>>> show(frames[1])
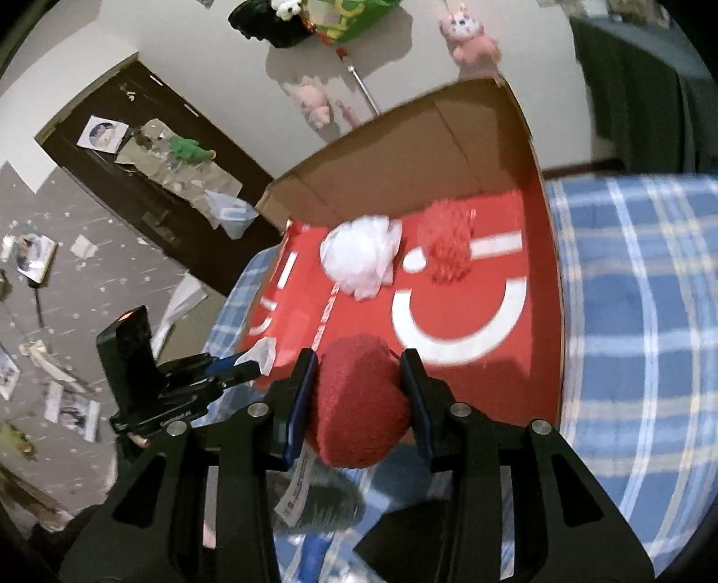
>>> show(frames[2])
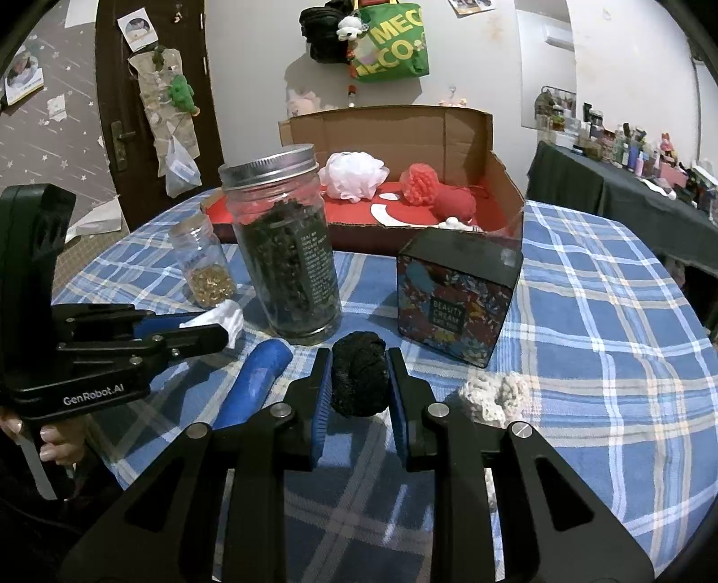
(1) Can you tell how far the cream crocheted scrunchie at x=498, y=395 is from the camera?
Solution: Close to 12.0 cm.
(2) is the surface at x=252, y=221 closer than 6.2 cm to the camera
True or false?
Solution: false
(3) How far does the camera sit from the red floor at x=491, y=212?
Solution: The depth is 30.3 cm.
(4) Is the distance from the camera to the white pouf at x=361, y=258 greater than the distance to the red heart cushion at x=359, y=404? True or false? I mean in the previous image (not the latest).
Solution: true
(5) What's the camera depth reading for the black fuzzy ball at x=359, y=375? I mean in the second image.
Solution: Looks like 10.7 cm.
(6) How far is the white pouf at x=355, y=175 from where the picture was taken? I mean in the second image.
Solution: Estimated at 36.3 cm.
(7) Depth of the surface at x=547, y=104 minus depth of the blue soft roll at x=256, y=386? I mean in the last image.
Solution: 69.6 cm more distance.
